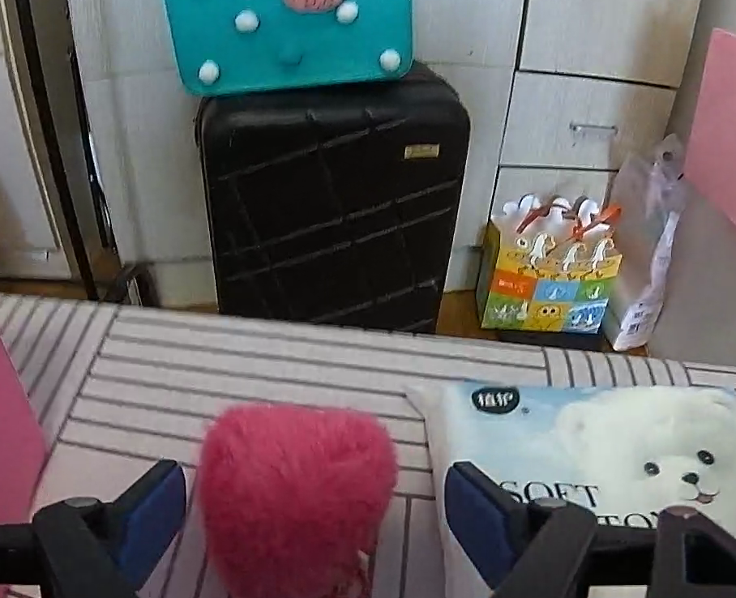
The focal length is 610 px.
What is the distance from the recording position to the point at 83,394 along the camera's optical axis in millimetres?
209

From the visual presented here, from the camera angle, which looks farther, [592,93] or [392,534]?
[592,93]

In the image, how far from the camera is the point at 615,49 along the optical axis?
912 millimetres

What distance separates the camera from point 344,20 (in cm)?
67.1

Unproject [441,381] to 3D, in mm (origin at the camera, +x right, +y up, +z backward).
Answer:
(28, -31, -228)

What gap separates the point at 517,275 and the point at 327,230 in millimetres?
414

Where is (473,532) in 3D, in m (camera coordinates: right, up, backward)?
(0.022, -0.047, -0.115)

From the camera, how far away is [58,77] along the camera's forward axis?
887 mm

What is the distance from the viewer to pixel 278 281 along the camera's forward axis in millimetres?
848

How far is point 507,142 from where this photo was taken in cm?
102.2

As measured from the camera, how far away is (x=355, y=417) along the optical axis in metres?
0.172

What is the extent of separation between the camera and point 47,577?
0.238 ft

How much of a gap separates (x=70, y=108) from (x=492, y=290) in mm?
815

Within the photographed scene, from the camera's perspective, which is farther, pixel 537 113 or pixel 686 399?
pixel 537 113

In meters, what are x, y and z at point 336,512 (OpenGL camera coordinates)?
(-0.008, -0.056, -0.153)

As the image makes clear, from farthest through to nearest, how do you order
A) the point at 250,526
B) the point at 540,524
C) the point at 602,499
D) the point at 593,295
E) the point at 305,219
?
the point at 593,295 > the point at 305,219 > the point at 602,499 > the point at 250,526 > the point at 540,524

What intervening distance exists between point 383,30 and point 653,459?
643mm

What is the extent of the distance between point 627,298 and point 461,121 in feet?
1.800

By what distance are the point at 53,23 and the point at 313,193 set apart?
548mm

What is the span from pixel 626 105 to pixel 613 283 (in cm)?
32.8

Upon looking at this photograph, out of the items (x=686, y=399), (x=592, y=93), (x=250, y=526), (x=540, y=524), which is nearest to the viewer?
(x=540, y=524)

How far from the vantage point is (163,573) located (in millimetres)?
161

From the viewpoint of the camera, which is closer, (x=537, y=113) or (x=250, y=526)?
(x=250, y=526)
